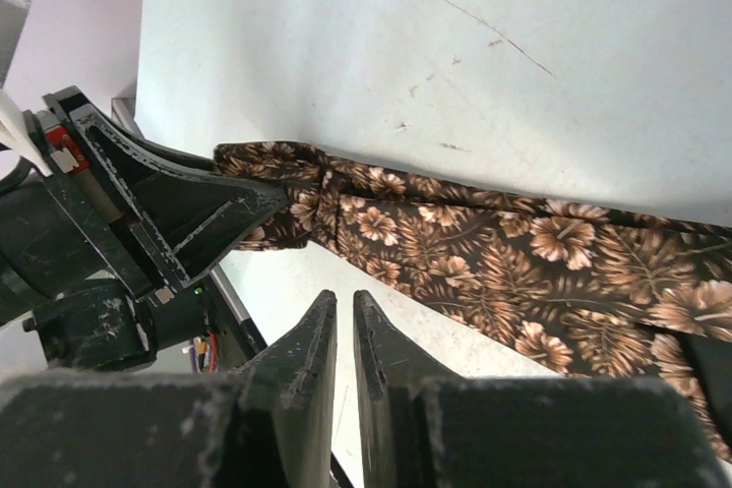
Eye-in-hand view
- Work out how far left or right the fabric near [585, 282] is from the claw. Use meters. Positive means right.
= 0.091
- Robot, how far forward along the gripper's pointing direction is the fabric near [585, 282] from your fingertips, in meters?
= 0.012
